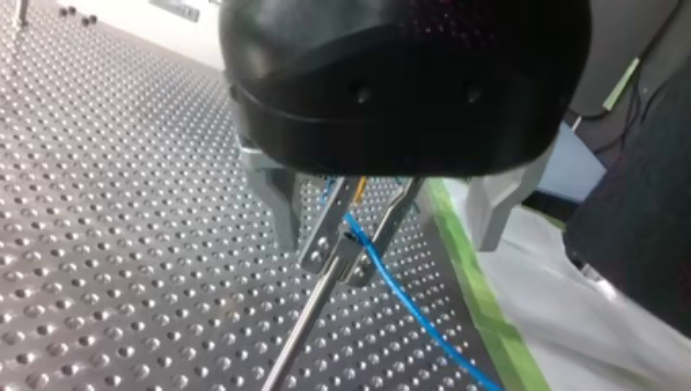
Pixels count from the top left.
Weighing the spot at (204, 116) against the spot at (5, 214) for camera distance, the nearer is the spot at (5, 214).
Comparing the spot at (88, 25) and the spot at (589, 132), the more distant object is the spot at (589, 132).
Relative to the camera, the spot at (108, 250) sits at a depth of 32 centimetres.
